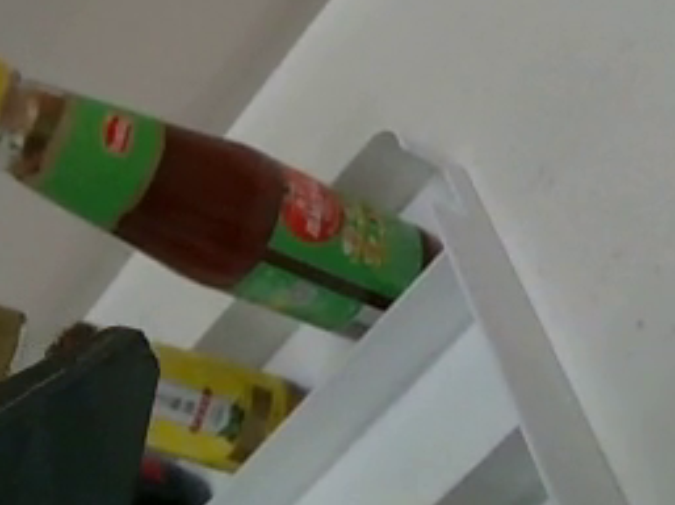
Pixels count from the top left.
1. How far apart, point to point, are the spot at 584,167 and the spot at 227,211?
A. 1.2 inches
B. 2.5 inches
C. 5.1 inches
C
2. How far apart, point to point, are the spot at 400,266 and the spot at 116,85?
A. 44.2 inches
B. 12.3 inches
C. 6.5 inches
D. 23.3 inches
B
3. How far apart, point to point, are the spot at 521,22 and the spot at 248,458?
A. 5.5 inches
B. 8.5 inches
B
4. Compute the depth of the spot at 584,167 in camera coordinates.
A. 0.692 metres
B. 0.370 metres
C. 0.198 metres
B
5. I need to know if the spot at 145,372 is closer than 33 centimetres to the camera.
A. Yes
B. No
A
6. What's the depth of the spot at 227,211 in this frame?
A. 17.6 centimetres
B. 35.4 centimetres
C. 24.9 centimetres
B
